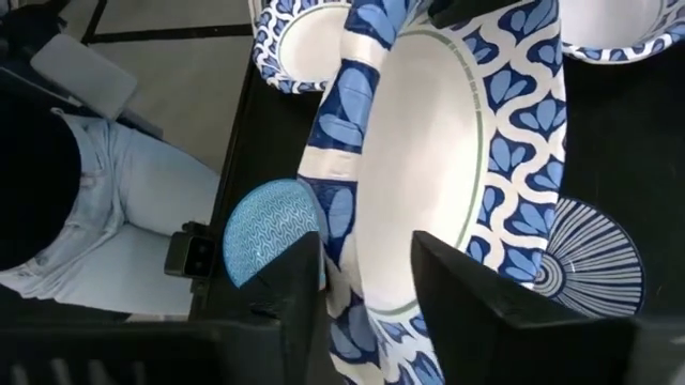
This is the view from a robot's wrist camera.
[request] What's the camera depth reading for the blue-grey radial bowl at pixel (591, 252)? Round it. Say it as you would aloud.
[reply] Twenty-nine centimetres.
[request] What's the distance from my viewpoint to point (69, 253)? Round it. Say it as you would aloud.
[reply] Fifty-nine centimetres.
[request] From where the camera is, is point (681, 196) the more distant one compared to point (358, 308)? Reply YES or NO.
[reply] YES.
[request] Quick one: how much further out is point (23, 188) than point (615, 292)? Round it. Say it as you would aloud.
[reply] Twenty-five centimetres.
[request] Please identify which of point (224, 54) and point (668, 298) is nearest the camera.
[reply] Point (668, 298).
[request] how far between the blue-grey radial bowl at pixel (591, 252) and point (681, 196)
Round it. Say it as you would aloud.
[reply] Eleven centimetres.
